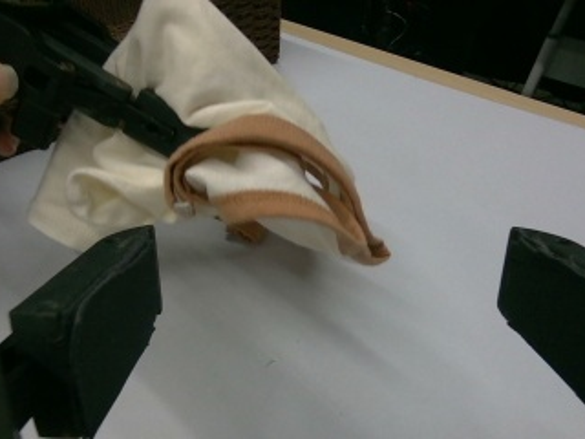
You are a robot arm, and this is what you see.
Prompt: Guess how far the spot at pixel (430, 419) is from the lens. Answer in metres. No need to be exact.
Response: around 0.18 metres

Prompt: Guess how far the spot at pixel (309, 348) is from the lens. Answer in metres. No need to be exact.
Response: around 0.21 metres

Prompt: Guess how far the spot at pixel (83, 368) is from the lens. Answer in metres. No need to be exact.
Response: around 0.06 metres

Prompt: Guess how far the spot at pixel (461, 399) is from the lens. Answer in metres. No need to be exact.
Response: around 0.19 metres

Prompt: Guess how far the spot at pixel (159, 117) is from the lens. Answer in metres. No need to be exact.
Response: around 0.17 metres

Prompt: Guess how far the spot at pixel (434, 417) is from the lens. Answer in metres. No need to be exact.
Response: around 0.19 metres

